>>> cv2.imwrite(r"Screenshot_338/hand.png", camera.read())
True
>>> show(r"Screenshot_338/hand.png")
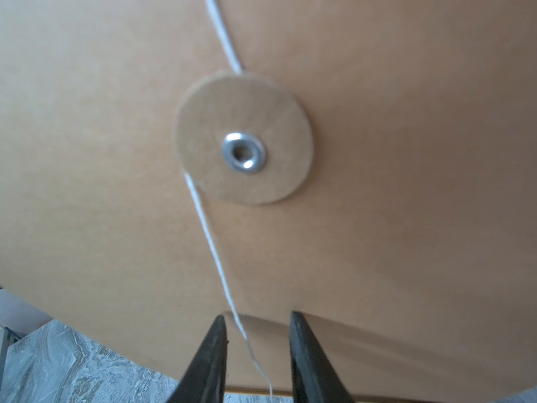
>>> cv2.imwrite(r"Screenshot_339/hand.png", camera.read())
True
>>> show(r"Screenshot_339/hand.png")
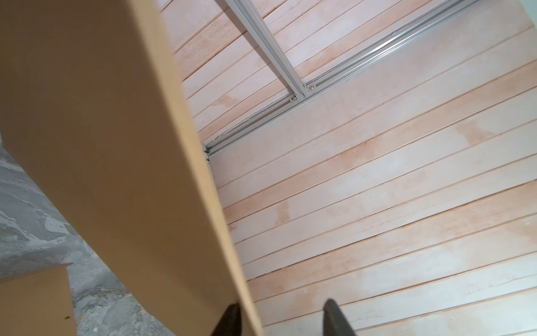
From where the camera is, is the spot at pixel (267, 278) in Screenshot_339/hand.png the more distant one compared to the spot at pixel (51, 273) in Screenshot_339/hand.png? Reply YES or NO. YES
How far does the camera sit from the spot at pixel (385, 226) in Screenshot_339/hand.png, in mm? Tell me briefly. 630 millimetres.
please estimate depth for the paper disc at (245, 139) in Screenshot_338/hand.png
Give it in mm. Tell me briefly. 51 millimetres or so.
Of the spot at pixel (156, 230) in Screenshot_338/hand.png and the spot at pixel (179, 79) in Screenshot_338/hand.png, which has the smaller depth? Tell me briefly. Going with the spot at pixel (179, 79) in Screenshot_338/hand.png.
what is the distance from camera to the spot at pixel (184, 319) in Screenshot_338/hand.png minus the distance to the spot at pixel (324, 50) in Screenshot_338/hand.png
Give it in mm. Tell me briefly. The spot at pixel (184, 319) in Screenshot_338/hand.png is farther by 70 millimetres.
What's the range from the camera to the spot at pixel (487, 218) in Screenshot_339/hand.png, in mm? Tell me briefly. I'd estimate 542 millimetres.
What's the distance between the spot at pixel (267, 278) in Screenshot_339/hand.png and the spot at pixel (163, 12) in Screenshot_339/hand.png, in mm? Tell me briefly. About 681 millimetres.
